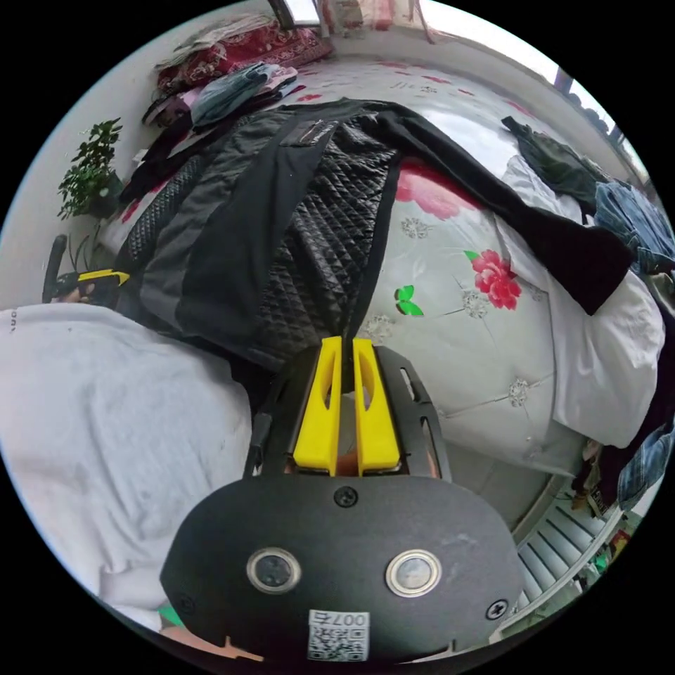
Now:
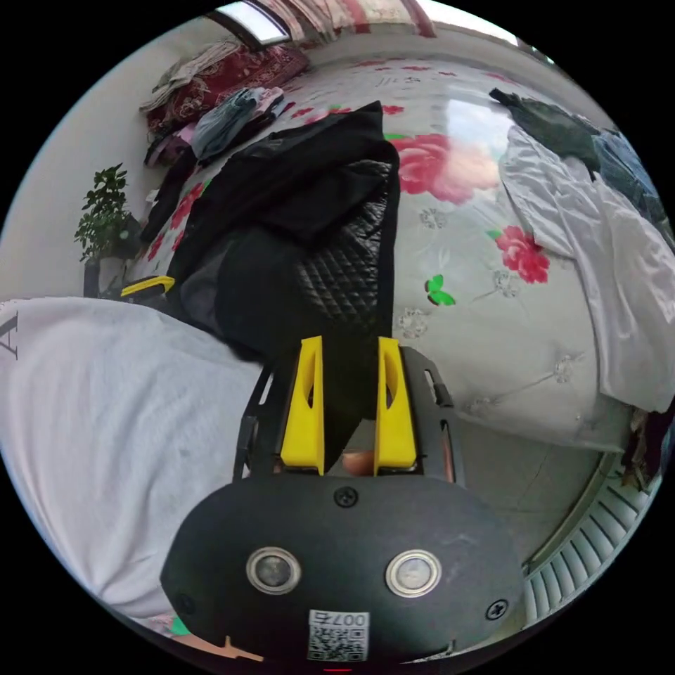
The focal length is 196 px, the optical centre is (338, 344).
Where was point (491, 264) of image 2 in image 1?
[463, 283]
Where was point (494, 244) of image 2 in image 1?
[470, 264]
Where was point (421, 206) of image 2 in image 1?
[404, 214]
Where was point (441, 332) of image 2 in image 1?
[404, 341]
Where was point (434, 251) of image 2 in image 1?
[410, 261]
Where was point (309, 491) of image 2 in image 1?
on the gripper
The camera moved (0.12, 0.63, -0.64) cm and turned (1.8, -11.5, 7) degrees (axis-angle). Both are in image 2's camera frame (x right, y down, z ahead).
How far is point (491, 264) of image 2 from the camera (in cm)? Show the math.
Same point in image 1: (463, 283)
Lens distortion: too large to triangulate
Estimated depth ≈ 22.8 cm
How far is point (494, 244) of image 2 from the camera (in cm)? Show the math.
Same point in image 1: (470, 264)
Lens distortion: too large to triangulate
Estimated depth ≈ 22.7 cm
